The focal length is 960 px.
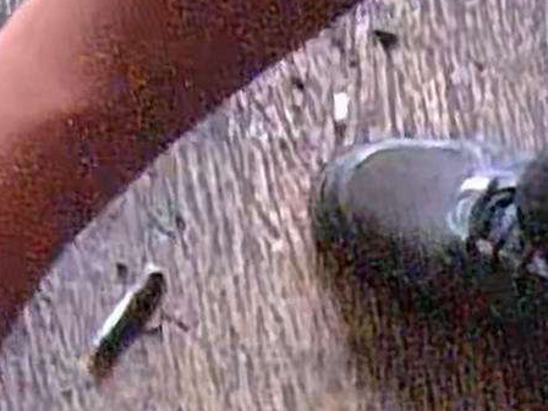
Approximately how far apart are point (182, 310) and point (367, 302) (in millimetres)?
115

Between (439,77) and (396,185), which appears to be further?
(439,77)

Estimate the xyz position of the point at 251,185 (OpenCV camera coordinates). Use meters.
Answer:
(-0.015, -0.013, 0.617)

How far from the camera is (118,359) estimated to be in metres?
0.582

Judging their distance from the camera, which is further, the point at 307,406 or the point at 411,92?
the point at 411,92

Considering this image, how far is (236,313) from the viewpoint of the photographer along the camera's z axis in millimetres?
591

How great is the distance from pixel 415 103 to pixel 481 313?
158mm

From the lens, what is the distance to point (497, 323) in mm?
552

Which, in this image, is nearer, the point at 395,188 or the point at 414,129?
the point at 395,188

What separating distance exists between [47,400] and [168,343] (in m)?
0.080

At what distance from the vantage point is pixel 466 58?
64.3 cm

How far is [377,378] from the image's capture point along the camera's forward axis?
574mm

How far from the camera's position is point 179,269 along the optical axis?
0.599 metres

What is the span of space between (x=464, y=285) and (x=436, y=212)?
0.151ft

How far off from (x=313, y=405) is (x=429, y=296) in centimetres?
9.7

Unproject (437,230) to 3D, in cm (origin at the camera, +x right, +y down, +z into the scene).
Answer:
(9.1, 1.4, 53.5)

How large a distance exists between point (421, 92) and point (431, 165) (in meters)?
0.096

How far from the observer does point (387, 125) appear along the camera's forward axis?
0.631 m

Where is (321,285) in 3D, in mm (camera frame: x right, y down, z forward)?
(29, 50, 592)

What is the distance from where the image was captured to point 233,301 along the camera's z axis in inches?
23.40

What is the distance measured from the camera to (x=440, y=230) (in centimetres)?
53.5
